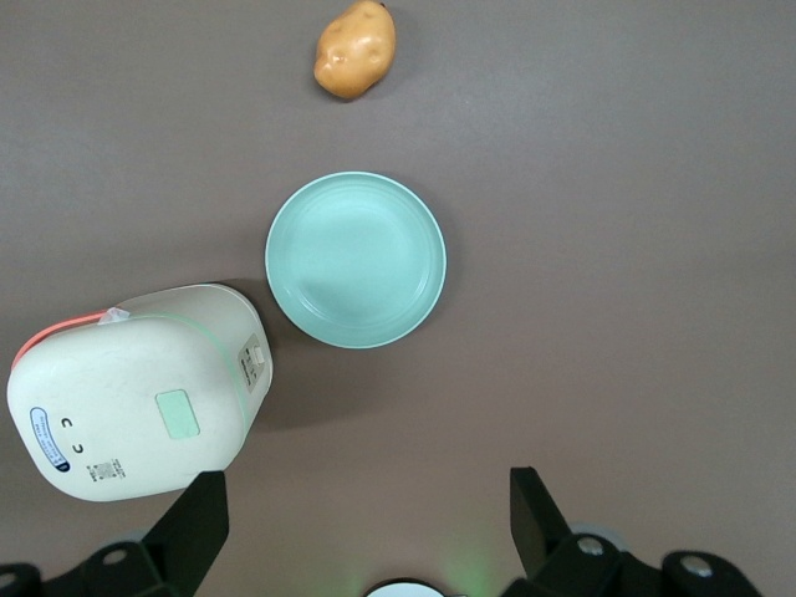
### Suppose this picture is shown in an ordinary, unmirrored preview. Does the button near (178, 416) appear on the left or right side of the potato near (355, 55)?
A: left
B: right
A

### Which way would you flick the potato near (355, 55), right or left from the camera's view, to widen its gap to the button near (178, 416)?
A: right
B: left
A

